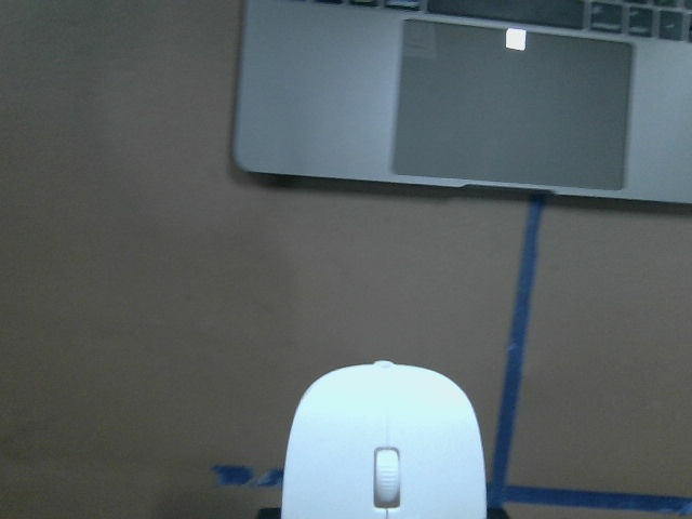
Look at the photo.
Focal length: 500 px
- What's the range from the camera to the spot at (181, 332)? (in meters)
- 0.270 meters
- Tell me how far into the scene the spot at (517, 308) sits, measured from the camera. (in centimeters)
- 28.6 centimeters
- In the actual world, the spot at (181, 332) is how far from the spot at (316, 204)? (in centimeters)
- 10.0 centimeters
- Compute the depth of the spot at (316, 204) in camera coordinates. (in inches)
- 10.9 inches
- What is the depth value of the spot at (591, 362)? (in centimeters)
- 29.0 centimeters
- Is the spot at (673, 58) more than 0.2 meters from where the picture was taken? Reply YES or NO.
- YES
